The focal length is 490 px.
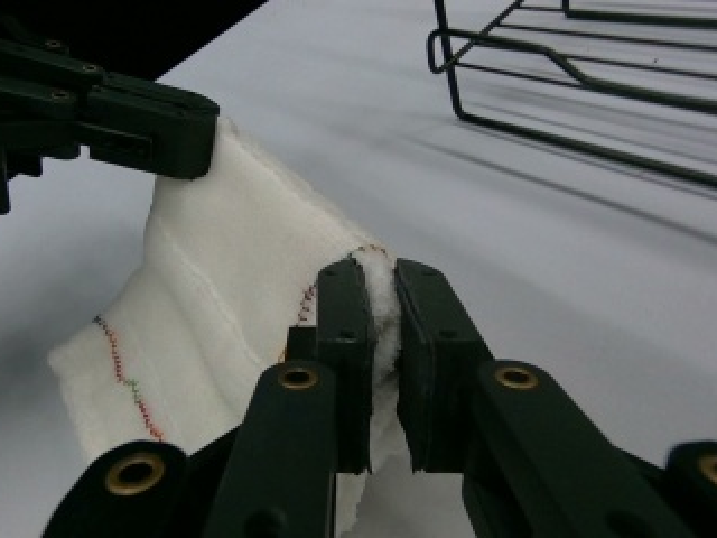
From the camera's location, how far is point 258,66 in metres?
0.378

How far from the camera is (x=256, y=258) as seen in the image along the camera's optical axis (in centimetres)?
14.8

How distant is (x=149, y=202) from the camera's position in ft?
0.974

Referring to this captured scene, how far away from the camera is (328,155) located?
276mm

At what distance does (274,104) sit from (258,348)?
9.23 inches

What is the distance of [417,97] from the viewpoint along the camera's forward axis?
0.288 meters

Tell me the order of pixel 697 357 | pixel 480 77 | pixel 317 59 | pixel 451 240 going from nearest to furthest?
pixel 697 357, pixel 451 240, pixel 480 77, pixel 317 59

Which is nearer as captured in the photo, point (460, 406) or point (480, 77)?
point (460, 406)

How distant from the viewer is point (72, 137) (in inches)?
5.93

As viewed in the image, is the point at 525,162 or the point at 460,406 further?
the point at 525,162

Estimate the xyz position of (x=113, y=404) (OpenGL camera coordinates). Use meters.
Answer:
(-0.102, -0.056, -0.196)

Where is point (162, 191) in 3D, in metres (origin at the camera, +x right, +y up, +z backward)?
(-0.078, 0.031, -0.189)

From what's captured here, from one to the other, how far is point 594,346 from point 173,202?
0.159 m

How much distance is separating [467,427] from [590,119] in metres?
0.207

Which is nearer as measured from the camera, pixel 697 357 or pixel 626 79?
pixel 697 357

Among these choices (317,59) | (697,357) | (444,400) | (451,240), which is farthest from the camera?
(317,59)

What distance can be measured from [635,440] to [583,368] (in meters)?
0.025

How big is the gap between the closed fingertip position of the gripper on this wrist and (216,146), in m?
0.092

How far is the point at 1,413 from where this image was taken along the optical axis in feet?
0.716

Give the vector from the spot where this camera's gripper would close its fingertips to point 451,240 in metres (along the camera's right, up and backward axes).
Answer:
(0.037, 0.019, -0.099)

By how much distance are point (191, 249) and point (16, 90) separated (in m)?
0.072

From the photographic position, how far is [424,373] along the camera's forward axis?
78 mm

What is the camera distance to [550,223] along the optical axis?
204mm

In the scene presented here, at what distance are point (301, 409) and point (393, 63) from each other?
0.301m

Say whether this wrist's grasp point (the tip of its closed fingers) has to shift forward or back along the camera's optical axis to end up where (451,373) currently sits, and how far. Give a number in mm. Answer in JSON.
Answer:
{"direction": "back", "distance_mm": 37}

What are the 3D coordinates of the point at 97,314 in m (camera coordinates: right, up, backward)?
(-0.134, -0.024, -0.243)

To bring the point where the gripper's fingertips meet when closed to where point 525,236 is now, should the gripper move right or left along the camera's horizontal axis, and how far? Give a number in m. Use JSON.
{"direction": "right", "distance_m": 0.065}
